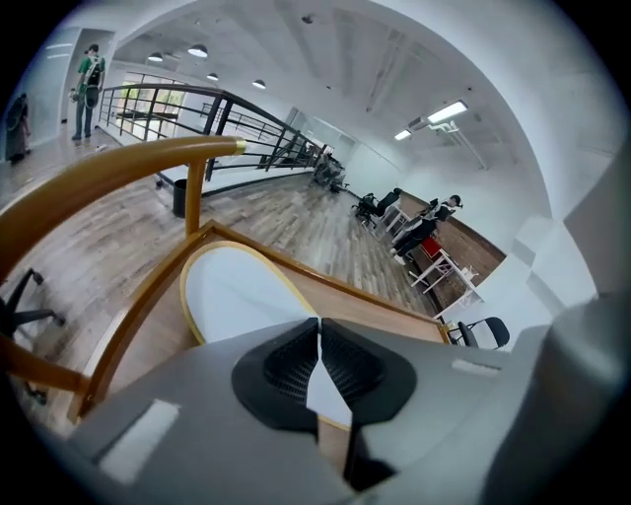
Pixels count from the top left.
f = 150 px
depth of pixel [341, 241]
2.10 m

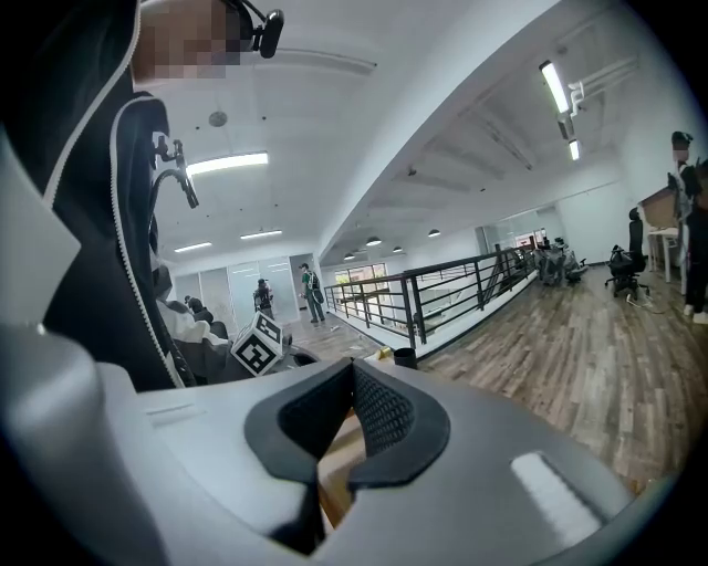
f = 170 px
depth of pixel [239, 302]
4.90 m

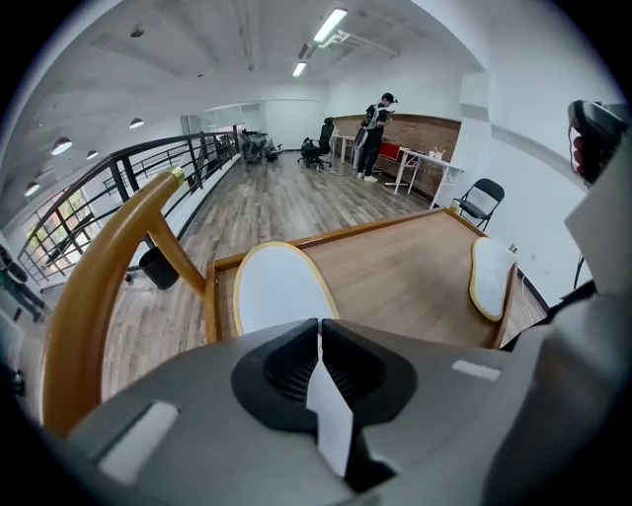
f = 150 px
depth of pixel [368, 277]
0.19 m

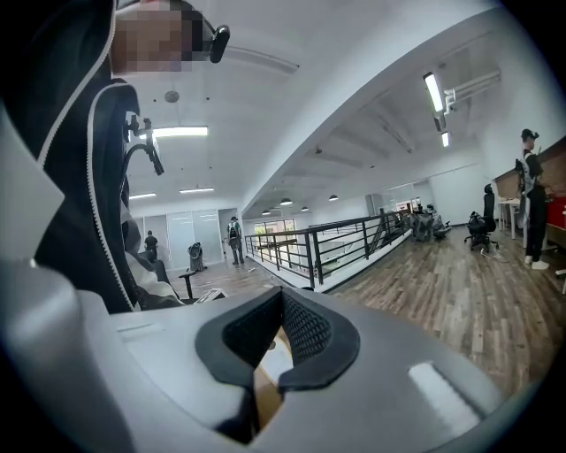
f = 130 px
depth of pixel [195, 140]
2.76 m

